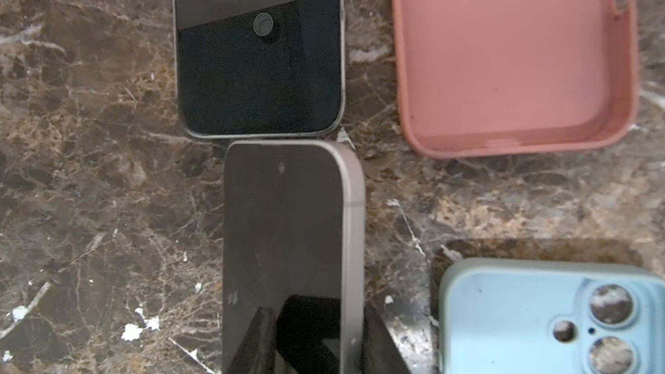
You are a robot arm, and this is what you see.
Q1. Are my fingertips within 6 cm of the pink case near (509, 24)? Answer yes or no.
A1. No.

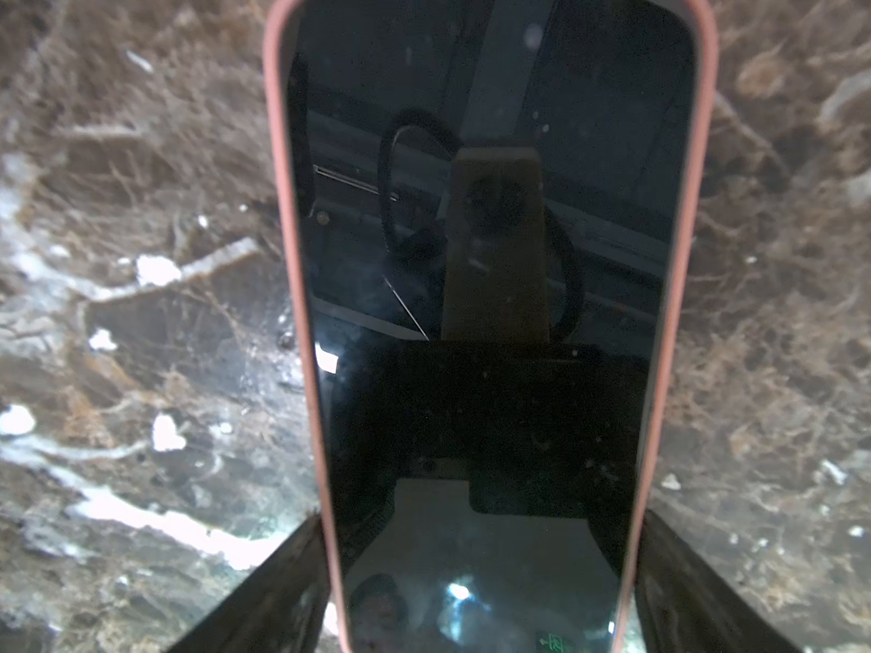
Q2. Are my fingertips within 20 cm of the pink case near (688, 226)? Answer yes or no.
A2. Yes.

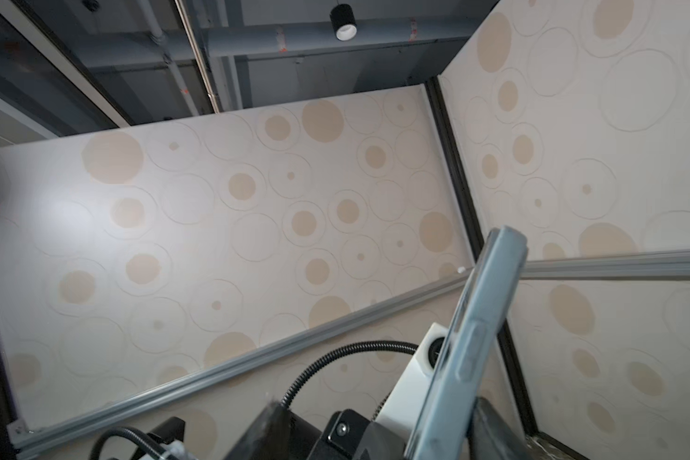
Q3. Are my fingertips within 2 cm of the pale blue-grey phone case near (468, 357)? Answer yes or no.
A3. No.

